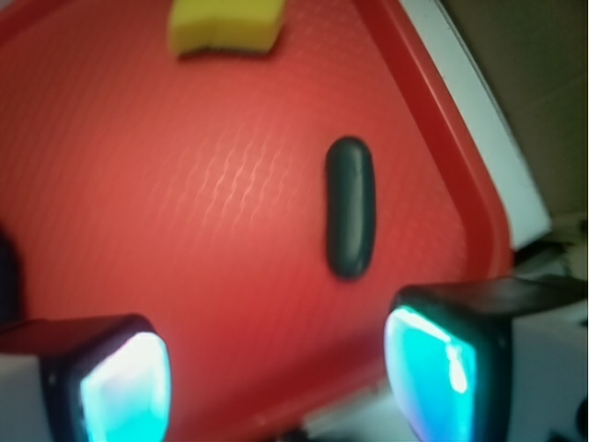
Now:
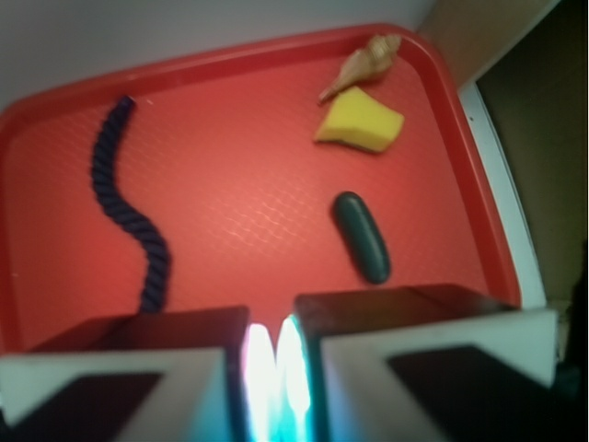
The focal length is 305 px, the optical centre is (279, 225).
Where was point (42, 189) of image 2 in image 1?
out of view
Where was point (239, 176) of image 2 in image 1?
[82, 127]
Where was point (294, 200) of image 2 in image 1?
[159, 143]
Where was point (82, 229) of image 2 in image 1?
out of view
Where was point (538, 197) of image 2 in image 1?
[511, 72]
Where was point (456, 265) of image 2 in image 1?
[408, 190]
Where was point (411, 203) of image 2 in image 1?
[329, 114]
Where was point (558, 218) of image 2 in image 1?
[543, 95]
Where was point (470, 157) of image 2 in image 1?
[400, 31]
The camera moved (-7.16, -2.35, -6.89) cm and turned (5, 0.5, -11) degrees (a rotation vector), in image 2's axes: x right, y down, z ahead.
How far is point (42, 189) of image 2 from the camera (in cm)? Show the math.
Match in image 1: out of view, so can't triangulate
Depth by eye ≈ 22.9 cm
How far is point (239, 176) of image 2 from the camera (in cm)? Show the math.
Match in image 1: (82, 127)
Lens distortion: too large to triangulate
Depth by eye ≈ 24.0 cm
